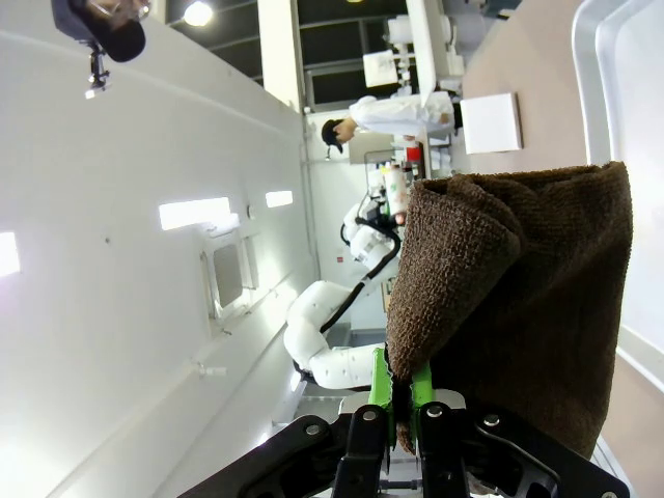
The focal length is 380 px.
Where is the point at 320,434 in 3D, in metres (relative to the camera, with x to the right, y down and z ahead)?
(-0.002, 0.046, 0.094)

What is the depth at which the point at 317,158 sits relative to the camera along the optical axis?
20.049ft

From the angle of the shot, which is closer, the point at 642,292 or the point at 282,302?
the point at 642,292

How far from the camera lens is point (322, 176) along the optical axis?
239.98 inches

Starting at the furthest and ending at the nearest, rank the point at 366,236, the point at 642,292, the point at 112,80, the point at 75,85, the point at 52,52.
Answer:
the point at 112,80
the point at 75,85
the point at 52,52
the point at 366,236
the point at 642,292

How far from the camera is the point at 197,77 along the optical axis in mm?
2912

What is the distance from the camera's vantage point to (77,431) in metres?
1.47

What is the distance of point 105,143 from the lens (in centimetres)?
186.6

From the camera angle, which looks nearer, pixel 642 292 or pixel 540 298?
pixel 540 298

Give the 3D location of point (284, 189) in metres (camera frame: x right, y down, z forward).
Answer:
(-0.564, -0.965, 5.055)

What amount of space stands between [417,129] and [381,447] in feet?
8.26

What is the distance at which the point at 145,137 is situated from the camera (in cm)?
224.8

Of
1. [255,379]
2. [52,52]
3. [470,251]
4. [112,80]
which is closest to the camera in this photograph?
[470,251]

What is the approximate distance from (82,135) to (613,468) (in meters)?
2.35

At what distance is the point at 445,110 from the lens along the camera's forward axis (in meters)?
2.23

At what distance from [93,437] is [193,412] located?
100.1 cm

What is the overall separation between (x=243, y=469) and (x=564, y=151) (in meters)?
0.53

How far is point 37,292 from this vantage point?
4.535 feet

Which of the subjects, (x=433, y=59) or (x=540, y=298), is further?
(x=433, y=59)

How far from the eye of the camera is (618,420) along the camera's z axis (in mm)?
303

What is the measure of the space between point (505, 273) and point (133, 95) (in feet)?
8.57

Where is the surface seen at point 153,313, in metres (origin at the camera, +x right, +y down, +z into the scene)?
(-1.116, 0.343, 2.252)

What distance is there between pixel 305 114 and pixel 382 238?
18.644 ft
